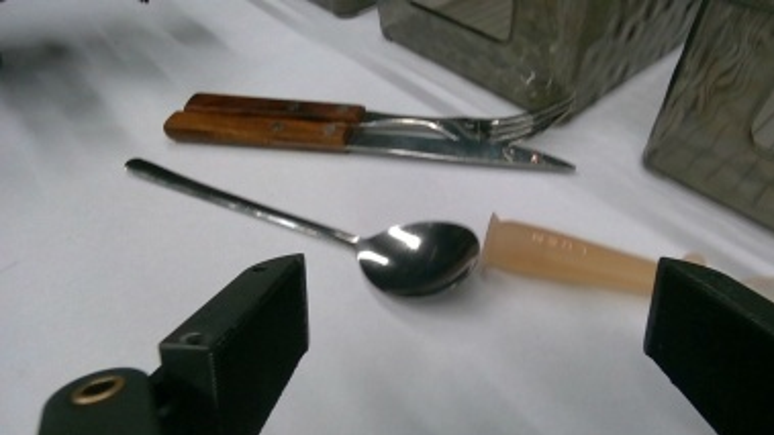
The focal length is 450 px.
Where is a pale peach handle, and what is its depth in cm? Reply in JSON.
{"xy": [529, 250], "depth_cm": 15.8}
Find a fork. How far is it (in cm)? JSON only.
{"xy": [501, 129], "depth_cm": 22.0}
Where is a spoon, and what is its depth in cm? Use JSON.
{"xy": [415, 260], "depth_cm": 15.4}
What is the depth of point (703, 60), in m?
0.160
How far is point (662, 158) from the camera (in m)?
0.193
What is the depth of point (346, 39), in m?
0.295
